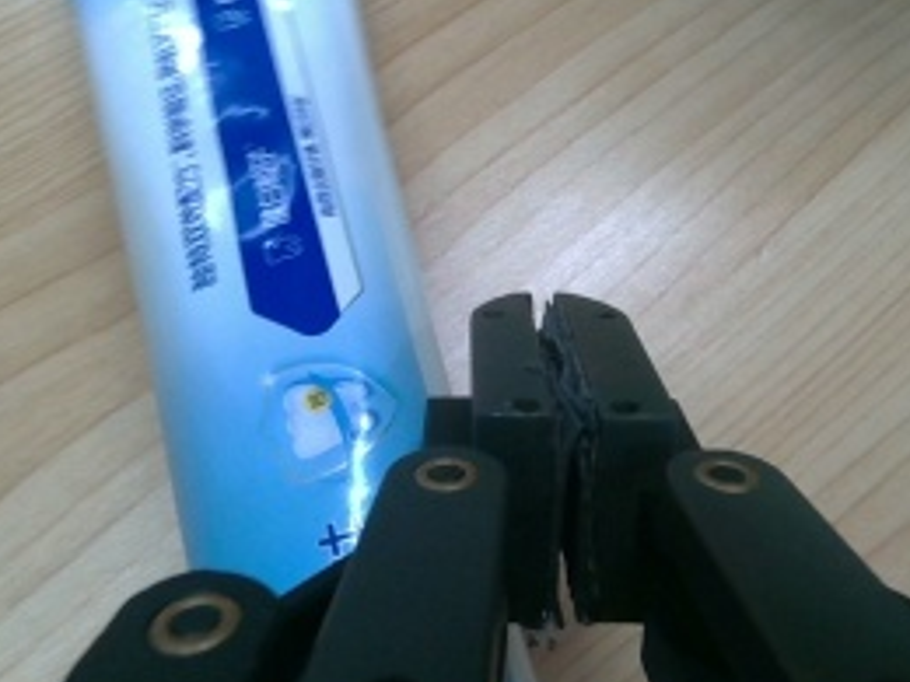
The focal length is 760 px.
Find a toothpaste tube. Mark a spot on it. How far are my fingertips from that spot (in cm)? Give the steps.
Where the fingertips would meet: pixel (561, 384), depth ≈ 11.2 cm
Toothpaste tube: pixel (222, 40), depth ≈ 11.1 cm
Forward = object depth − fingertip depth = 11.1 − 11.2 = -0.1 cm
Right of the fingertips ≈ -5.0 cm
Down from the fingertips ≈ -5.1 cm
Distance = √(forward² + right² + down²) = √((-0.1)² + (-5.0)² + (-5.1)²) = 7.1 cm
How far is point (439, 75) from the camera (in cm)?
14.9
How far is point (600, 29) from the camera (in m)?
0.15
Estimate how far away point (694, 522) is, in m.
0.07
